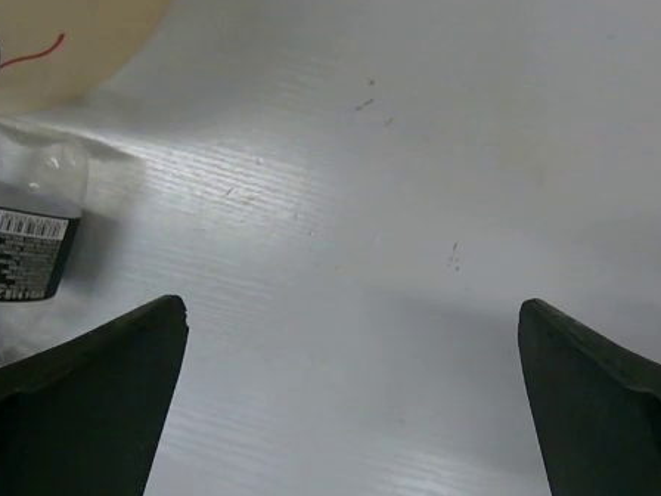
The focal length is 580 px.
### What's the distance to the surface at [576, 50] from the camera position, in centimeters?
26.6 centimeters

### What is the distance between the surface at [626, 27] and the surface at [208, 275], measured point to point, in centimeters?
23.7 centimeters

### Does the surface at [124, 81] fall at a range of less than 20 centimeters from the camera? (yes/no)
No

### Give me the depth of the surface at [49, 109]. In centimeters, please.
30.7 centimeters

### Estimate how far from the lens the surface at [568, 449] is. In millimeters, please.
109 millimeters

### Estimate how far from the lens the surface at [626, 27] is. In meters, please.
0.263 meters

